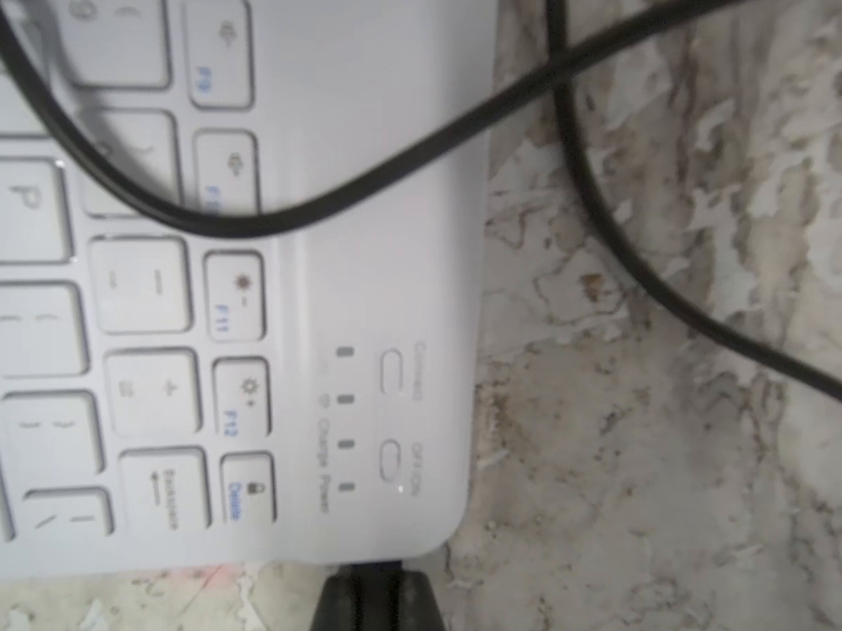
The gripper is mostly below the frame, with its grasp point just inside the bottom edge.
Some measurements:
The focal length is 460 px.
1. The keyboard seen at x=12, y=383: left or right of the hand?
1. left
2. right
1.
